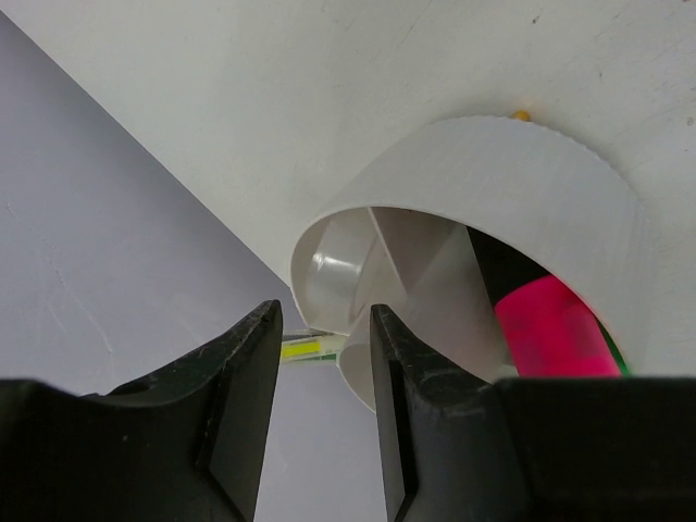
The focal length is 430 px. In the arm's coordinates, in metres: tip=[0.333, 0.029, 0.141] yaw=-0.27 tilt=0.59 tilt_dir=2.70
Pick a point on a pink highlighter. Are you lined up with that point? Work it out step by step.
Pink highlighter: pixel (551, 332)
Spot straight below the gripper: (463, 156)
Offset right in the image: about 0.067 m
Offset up in the image: about 0.016 m (measured parallel to the ground, though from here the point appears below the landing spot)
Image right, in the arm's axes = (cos(yaw), sin(yaw)) = (cos(-0.27), sin(-0.27)) = (0.964, -0.267)
Image up, in the arm's axes = (-sin(yaw), cos(yaw)) = (0.267, 0.964)
Move = offset right * image right + offset up * image up = 0.067 * (0.964, -0.267) + 0.016 * (0.267, 0.964) = (0.069, -0.002) m
Target = tip + move = (0.333, 0.029) + (0.069, -0.002) = (0.402, 0.027) m
Distance to move = sqrt(0.069^2 + (-0.002)^2) = 0.069 m
Lined up (within 0.02 m)? 0.069 >= 0.02, so no
